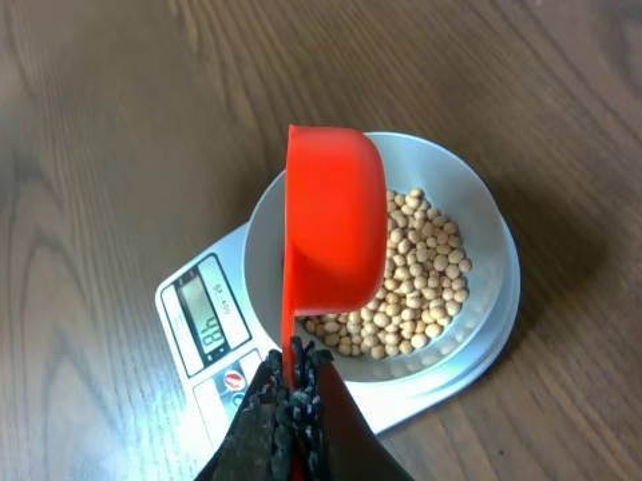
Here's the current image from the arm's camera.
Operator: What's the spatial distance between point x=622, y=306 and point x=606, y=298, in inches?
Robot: Close to 0.3 inches.
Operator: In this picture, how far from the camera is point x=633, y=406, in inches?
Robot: The depth is 8.9 inches.
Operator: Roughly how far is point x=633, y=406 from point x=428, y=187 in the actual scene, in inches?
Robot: My estimate is 5.8 inches.
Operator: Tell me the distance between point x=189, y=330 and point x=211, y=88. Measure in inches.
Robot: Close to 8.3 inches.
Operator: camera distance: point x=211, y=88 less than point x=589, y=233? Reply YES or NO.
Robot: NO
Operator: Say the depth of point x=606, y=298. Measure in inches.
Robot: Estimated at 9.5 inches.
